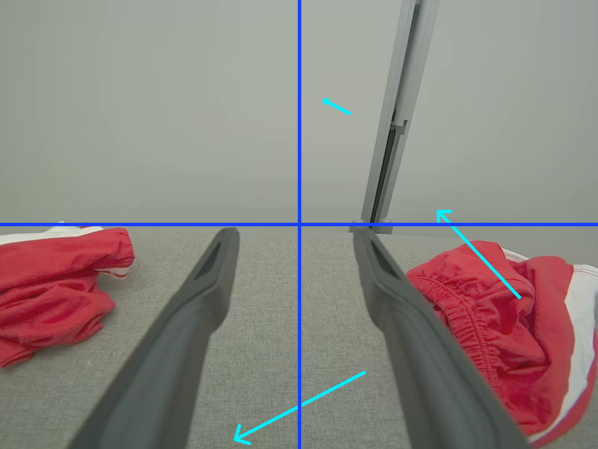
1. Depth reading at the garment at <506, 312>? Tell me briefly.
Roughly 214 millimeters.
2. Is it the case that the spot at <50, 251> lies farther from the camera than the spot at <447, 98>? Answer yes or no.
no
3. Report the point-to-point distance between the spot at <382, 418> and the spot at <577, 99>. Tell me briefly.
Best guess: 931 millimeters.
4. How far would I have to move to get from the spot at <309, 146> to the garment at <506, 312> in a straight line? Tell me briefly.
I get 575 millimeters.
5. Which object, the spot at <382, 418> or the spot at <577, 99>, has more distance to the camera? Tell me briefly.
It's the spot at <577, 99>.
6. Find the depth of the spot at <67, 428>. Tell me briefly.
Depth: 194 millimeters.
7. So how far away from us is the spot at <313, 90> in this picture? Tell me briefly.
664 millimeters.
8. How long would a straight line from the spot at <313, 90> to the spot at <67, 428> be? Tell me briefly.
I'd say 660 millimeters.
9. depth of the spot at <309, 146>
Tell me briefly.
Looks like 719 millimeters.
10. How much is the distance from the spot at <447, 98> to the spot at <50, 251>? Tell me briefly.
They're about 788 millimeters apart.
